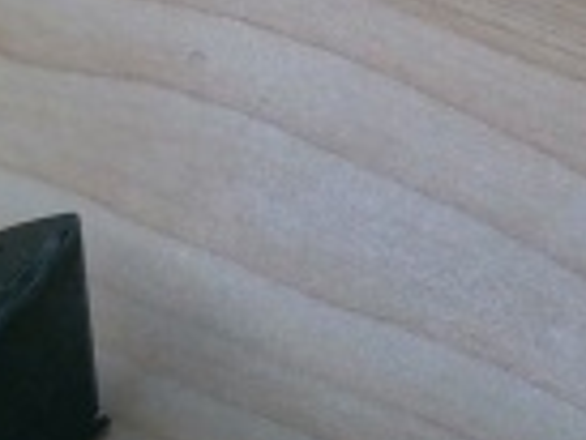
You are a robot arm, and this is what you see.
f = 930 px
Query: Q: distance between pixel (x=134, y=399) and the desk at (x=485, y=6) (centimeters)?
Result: 7.0 cm
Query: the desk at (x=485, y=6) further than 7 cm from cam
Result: Yes.
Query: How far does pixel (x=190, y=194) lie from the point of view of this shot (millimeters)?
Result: I'd estimate 116 mm.
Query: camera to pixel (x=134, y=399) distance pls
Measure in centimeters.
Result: That's 10.4 cm.
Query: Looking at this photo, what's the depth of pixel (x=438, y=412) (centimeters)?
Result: I'd estimate 10.1 cm.
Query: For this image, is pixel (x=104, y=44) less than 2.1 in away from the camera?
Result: No.
